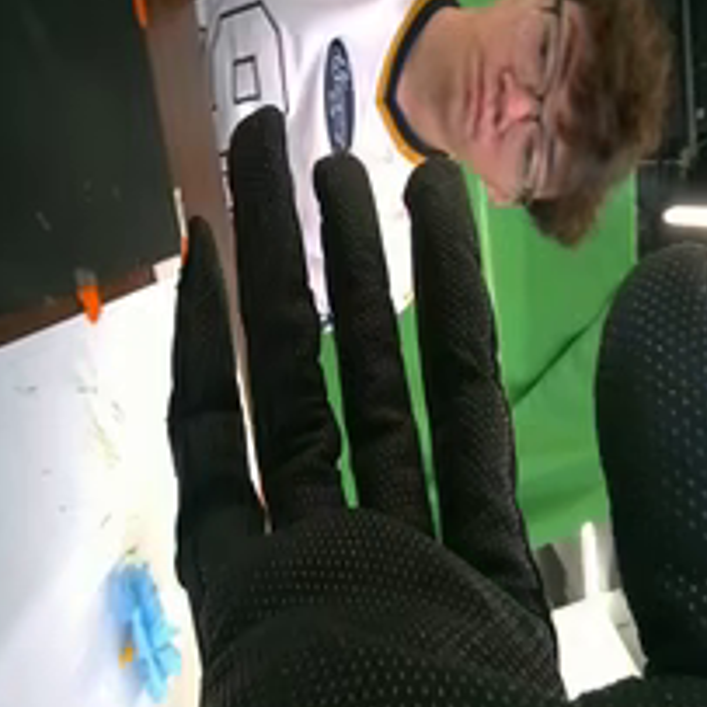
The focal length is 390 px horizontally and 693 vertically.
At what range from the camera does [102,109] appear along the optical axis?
25.5cm

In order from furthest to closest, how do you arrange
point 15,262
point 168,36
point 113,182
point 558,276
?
point 558,276 > point 168,36 > point 113,182 > point 15,262

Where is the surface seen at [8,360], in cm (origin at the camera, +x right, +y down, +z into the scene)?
(-15.1, 0.2, 17.0)

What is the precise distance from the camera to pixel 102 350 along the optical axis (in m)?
0.225

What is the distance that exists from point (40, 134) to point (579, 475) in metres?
1.474

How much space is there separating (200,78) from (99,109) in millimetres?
194

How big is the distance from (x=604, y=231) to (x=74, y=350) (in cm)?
148.2

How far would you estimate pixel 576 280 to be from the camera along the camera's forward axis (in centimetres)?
131.1

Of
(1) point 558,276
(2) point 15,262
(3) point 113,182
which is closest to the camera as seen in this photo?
(2) point 15,262

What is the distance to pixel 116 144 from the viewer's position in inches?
10.41

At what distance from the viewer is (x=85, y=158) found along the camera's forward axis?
9.20 inches

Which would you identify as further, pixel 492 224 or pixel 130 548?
pixel 492 224

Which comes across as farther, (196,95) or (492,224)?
(492,224)

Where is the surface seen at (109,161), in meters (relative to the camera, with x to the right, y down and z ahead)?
(-0.159, -0.070, 0.255)

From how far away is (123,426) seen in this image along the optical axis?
0.762 feet

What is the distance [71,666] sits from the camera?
0.180 metres

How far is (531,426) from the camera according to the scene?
1.350 m

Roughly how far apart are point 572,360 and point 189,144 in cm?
130.0

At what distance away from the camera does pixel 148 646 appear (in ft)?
0.700

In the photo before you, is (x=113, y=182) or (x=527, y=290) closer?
(x=113, y=182)

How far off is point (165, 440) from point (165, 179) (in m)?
0.128

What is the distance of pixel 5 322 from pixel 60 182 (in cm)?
6.1

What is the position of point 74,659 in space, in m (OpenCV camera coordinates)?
(-0.132, 0.082, 0.182)
